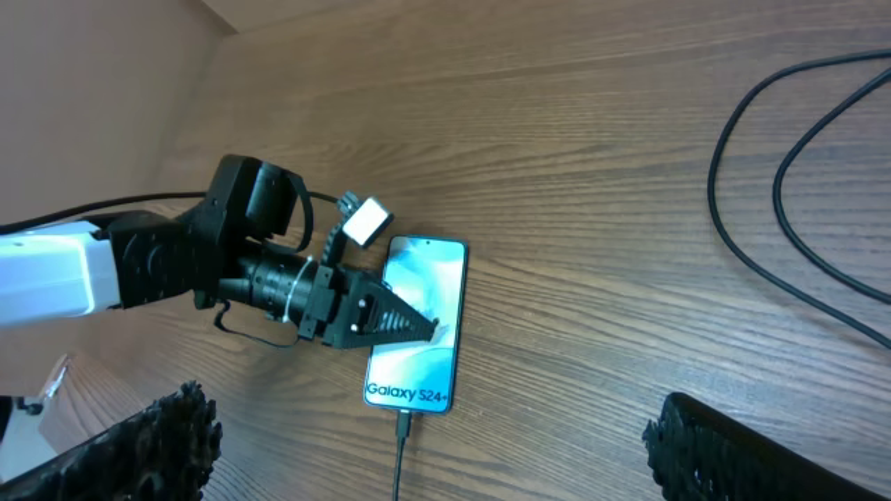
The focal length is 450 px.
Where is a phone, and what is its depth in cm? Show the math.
Location: (409, 376)
Edge pixels: (405, 410), (428, 237)
Apparent size = √((428 − 405)² + (410 − 237)²) = 175 px
True size ≈ 16.1 cm
Distance from the camera = focal length × true size / apparent size = 450 × 16.1 / 175 = 41.4 cm
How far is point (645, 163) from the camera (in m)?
0.38
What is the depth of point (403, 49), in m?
0.60
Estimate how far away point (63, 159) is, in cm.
75.7
